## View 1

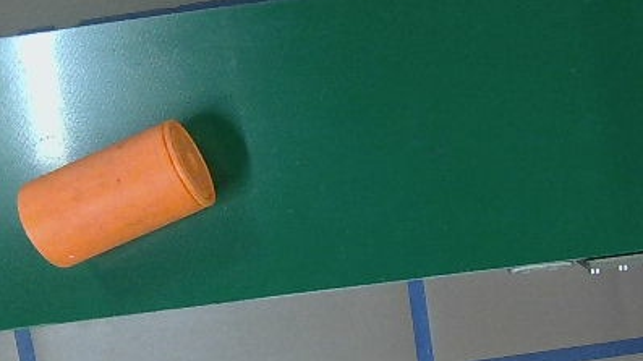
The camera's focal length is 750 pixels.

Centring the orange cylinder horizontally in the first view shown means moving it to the right.
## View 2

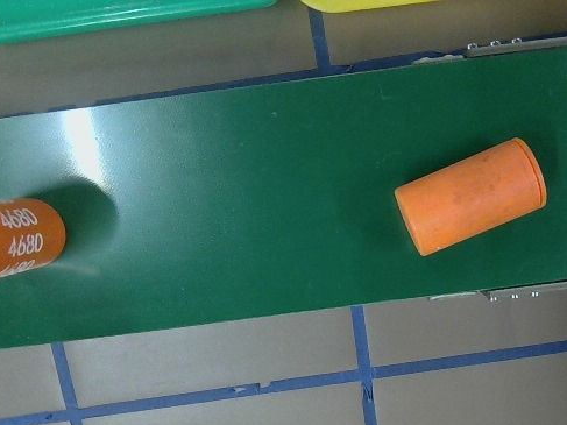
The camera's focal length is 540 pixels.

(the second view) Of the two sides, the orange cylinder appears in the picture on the right.
